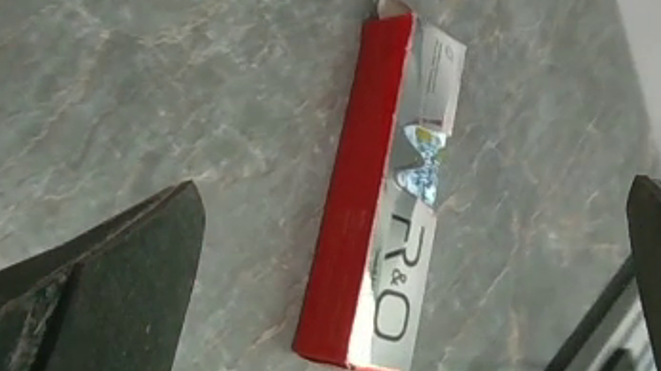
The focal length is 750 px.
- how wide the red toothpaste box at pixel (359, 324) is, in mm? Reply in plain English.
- The real width of the red toothpaste box at pixel (359, 324) is roughly 56 millimetres.
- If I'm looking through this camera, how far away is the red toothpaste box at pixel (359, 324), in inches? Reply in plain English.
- Seen from the camera, the red toothpaste box at pixel (359, 324) lies at a depth of 13.9 inches.
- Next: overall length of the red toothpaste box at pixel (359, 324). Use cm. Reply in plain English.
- The length of the red toothpaste box at pixel (359, 324) is about 18.4 centimetres.
